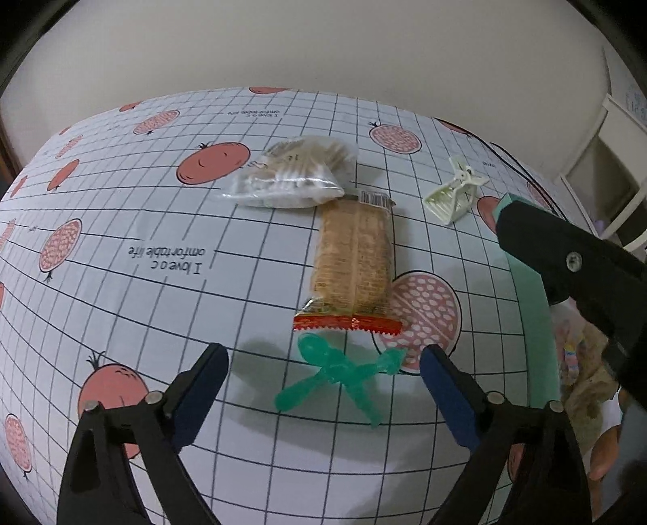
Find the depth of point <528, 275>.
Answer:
14.7 cm
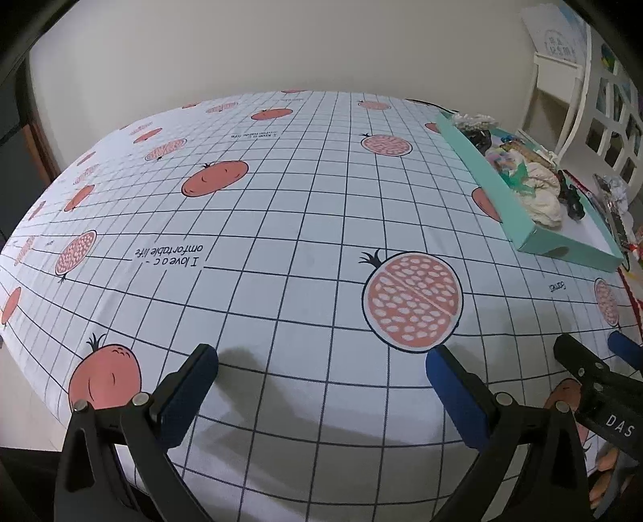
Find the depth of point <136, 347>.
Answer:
11.3 cm
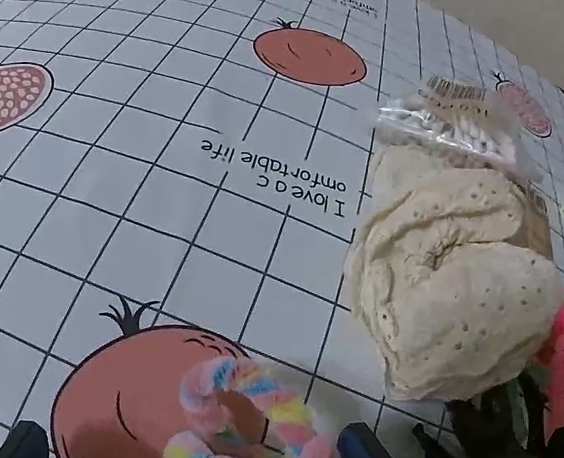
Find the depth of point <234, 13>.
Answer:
25.2 cm
